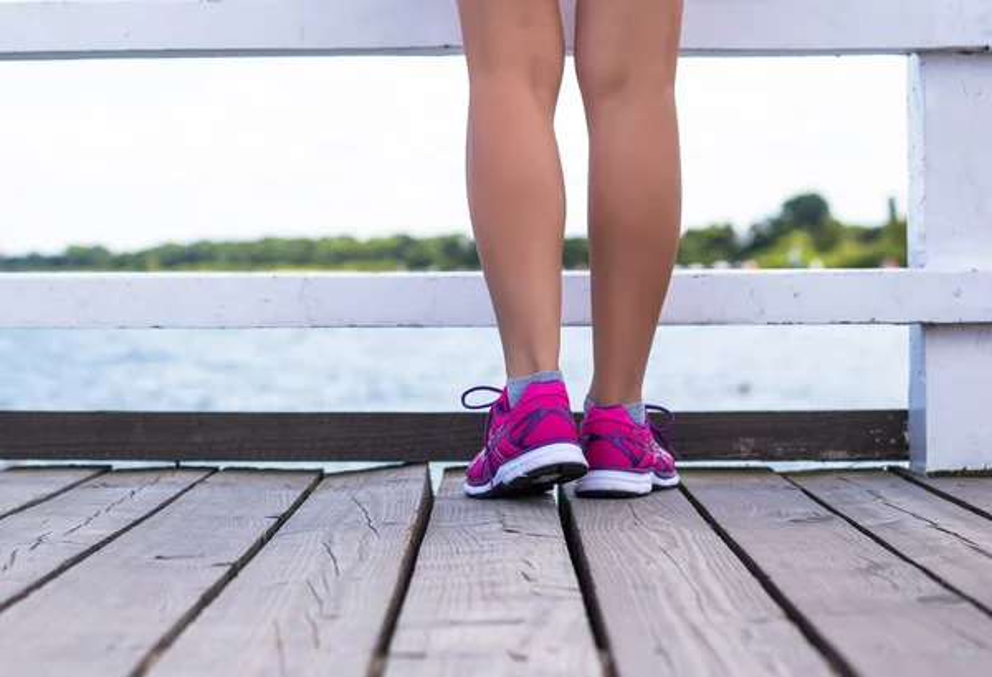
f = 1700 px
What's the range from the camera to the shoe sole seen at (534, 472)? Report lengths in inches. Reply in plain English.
The camera is separated from the shoe sole seen at (534, 472) by 70.9 inches.
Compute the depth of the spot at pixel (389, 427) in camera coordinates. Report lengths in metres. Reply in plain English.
From the viewpoint of this photo, the spot at pixel (389, 427) is 2.191 metres away.
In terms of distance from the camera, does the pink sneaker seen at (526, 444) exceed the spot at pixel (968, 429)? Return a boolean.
false
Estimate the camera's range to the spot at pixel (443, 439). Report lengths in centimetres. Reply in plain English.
Looking through the camera, the spot at pixel (443, 439) is about 219.0 centimetres away.
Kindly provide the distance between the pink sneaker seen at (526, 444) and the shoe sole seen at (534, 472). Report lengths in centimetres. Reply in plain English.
The pink sneaker seen at (526, 444) and the shoe sole seen at (534, 472) sit about 3.5 centimetres from each other.
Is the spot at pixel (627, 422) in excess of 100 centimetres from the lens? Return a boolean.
true
